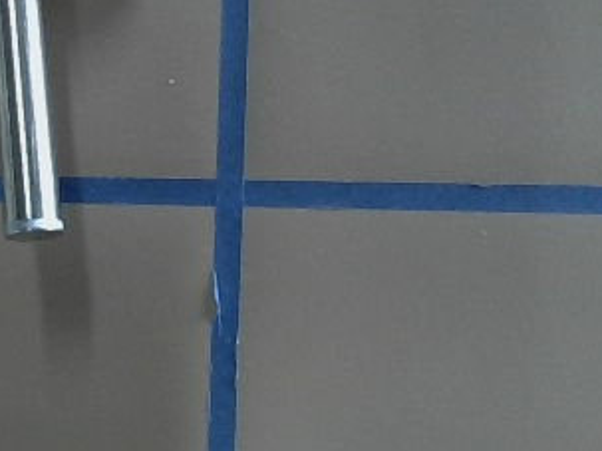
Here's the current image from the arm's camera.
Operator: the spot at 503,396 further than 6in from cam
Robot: Yes
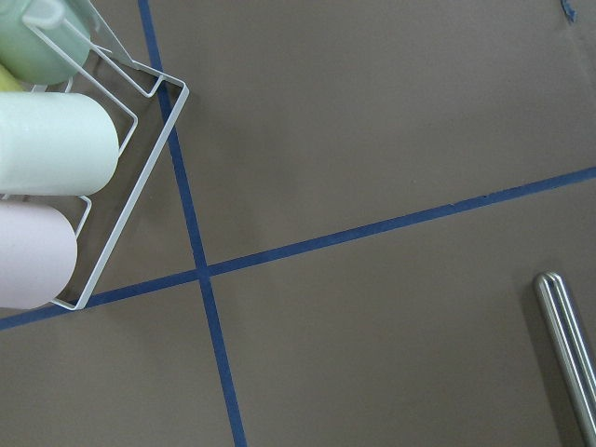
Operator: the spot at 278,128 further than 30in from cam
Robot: No
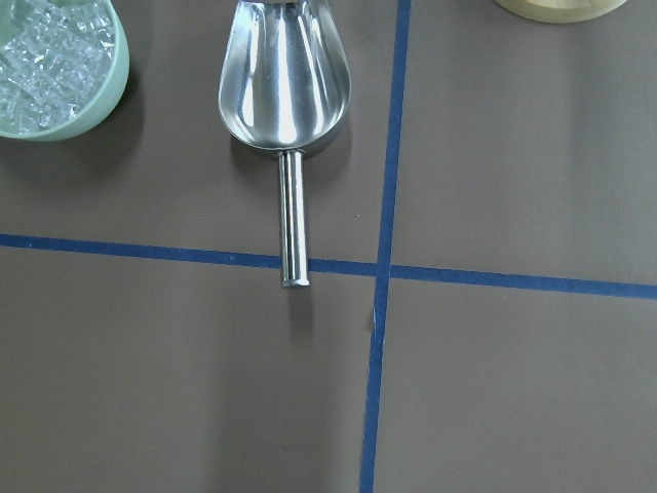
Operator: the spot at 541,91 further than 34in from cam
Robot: No
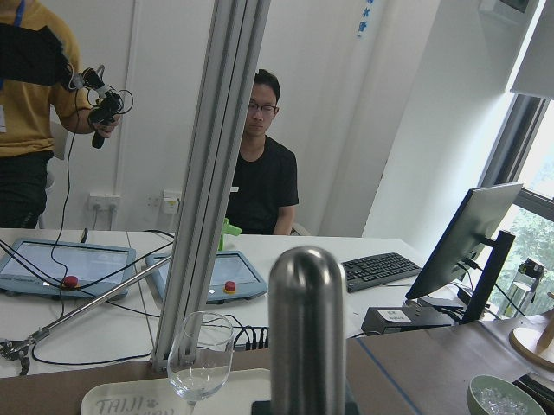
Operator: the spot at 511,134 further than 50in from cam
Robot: Yes
